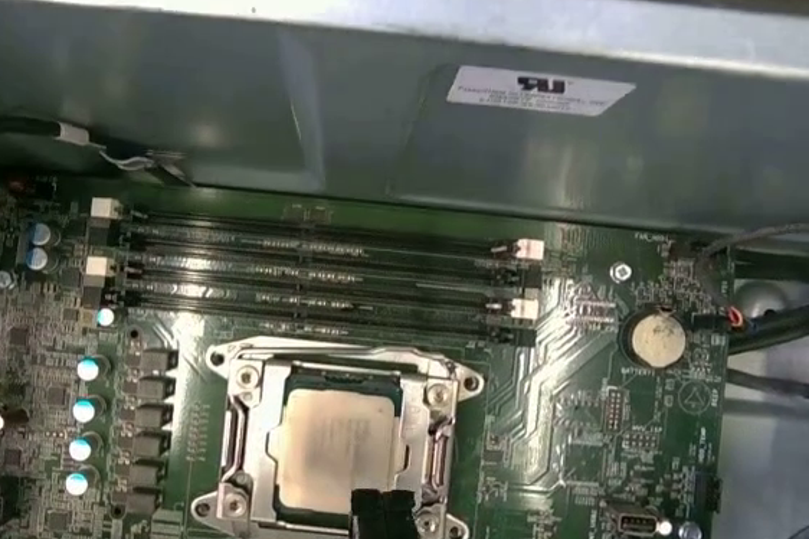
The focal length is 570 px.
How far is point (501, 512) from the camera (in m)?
0.21
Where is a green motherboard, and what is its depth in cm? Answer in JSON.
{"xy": [579, 420], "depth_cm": 21.2}
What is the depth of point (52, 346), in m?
0.21
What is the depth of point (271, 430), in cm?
20.4
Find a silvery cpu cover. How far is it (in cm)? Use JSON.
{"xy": [251, 441], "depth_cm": 20.5}
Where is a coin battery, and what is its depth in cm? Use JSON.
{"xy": [649, 336], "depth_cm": 20.7}
